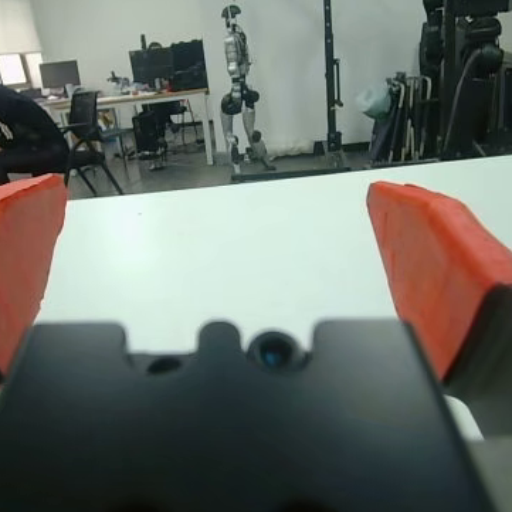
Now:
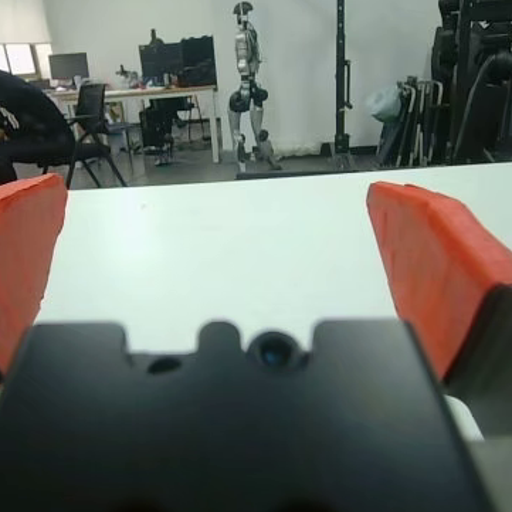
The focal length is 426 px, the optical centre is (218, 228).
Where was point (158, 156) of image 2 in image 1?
[152, 161]
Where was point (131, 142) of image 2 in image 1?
[125, 148]
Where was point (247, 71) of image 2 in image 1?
[238, 73]
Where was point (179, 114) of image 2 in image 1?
[172, 118]
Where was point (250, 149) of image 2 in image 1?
[243, 150]
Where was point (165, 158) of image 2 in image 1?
[159, 162]
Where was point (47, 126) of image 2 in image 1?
[41, 136]
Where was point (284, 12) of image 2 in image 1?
[271, 13]
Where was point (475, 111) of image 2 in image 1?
[463, 105]
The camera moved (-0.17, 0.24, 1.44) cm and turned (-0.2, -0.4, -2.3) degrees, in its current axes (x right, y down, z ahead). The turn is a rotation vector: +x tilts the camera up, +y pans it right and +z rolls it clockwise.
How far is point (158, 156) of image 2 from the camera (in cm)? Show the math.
In image 1: (152, 161)
Lens distortion: small
With the camera's turn undone = (152, 161) rotated by (0.2, 0.4, 2.3) degrees = (158, 157)
Parallax in y = 157 - 156 = 1 px, too small to triangulate
Depth by eye ≈ 391.7 cm
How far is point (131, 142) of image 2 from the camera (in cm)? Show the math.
In image 1: (125, 148)
Lens distortion: small
With the camera's turn undone = (125, 148) rotated by (0.2, 0.4, 2.3) degrees = (131, 143)
Parallax in y = 143 - 142 = 1 px, too small to triangulate
Depth by eye ≈ 386.4 cm
